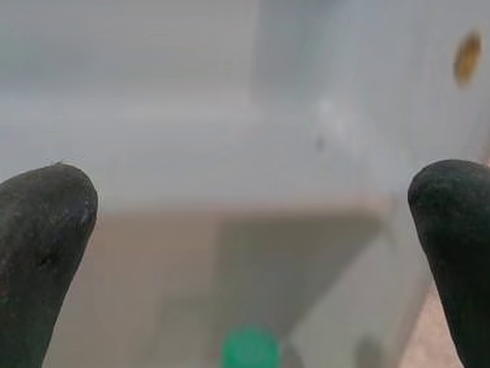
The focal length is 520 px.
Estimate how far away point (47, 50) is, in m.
0.21
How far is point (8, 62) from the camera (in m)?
0.21
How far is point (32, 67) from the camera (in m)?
0.21
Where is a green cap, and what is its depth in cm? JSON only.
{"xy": [251, 360], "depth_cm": 26.7}
